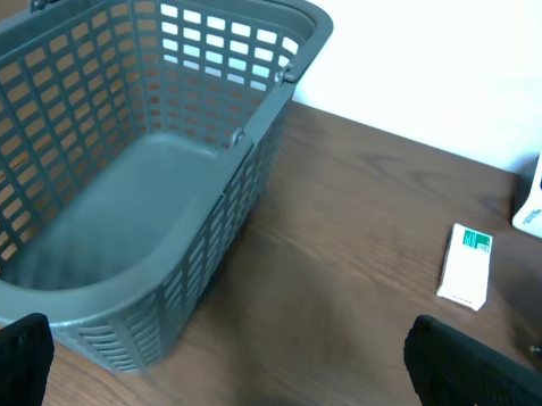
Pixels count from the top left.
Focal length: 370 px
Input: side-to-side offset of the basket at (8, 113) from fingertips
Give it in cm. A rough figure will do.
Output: It's 23 centimeters to the left.
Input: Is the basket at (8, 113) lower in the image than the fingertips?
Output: No.
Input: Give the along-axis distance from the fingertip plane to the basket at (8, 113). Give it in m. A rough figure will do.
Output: Roughly 0.32 meters.
